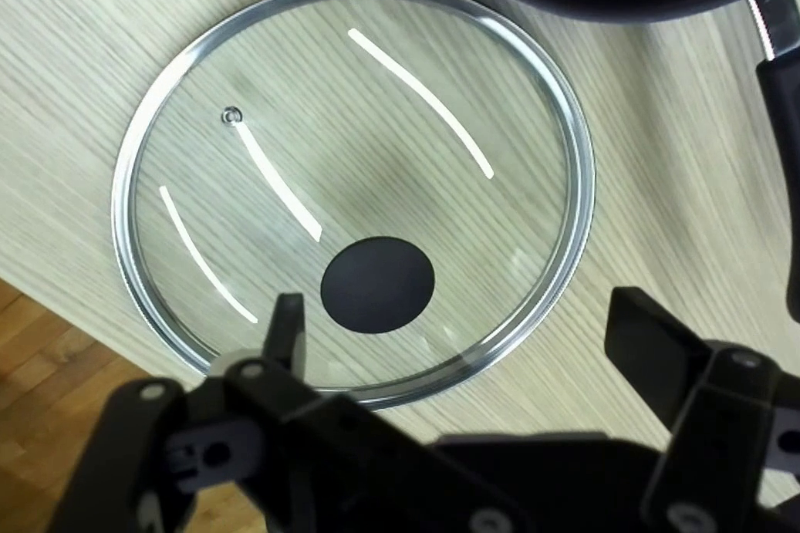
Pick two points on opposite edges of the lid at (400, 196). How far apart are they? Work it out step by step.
Physical size ≈ 28.6 cm
Edges: (123, 141), (586, 233)
Size in pixels = √((586 - 123)² + (233 - 141)²) = 472 px
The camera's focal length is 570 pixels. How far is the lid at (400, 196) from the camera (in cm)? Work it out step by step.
Depth = focal length × physical size / size in pixels = 570 × 28.6 / 472 = 34.5 cm
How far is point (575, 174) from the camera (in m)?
0.348
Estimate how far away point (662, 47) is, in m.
0.312
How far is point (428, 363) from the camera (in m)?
0.412
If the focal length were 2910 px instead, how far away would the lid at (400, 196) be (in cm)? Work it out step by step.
Depth = focal length × physical size / size in pixels = 2910 × 28.6 / 472 = 176.3 cm
